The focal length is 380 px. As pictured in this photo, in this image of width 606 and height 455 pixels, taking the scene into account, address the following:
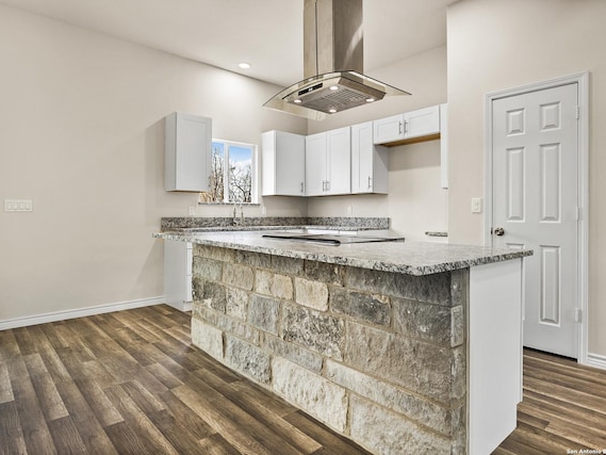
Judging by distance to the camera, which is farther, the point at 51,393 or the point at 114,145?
the point at 114,145

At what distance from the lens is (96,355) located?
2.90 meters

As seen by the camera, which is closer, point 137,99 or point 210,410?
point 210,410

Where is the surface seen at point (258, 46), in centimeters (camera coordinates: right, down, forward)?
(-51, -208, 442)

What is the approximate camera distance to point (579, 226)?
2.63 m

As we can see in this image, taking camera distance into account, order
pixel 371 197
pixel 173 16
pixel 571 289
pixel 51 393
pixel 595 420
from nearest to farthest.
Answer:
pixel 595 420 < pixel 51 393 < pixel 571 289 < pixel 173 16 < pixel 371 197

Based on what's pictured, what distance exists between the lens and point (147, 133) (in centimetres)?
448

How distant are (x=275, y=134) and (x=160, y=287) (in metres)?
2.47

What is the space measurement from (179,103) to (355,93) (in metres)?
2.93

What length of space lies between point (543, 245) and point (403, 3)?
245 centimetres

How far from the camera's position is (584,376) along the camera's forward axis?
2408 millimetres

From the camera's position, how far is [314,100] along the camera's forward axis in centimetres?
266

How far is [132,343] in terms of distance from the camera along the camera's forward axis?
3.15 meters

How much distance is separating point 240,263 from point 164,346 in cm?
113

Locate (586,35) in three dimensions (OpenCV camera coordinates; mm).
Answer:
(1969, -1333, 2595)

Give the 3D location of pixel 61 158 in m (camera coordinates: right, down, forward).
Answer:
(-2.40, -0.69, 3.92)

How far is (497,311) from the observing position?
1.59 meters

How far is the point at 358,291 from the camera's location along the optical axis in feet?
5.50

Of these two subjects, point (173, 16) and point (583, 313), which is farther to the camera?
point (173, 16)

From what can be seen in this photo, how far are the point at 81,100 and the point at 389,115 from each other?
11.5 feet

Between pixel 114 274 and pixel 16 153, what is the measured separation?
1.46m

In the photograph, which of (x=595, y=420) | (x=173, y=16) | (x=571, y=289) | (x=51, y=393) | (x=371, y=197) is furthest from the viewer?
(x=371, y=197)

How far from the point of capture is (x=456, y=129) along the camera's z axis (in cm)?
331
